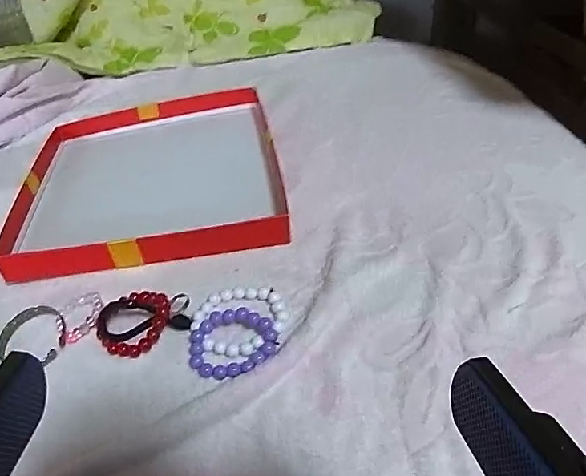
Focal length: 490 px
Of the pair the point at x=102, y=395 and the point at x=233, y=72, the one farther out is the point at x=233, y=72.
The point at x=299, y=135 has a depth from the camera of 56 centimetres.
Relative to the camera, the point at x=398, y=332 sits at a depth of 34 centimetres.
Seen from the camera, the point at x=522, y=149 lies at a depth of 51 centimetres.
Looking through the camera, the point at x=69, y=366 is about 33 centimetres away.
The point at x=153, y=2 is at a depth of 88 centimetres.
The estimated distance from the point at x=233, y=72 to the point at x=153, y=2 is 31 centimetres.
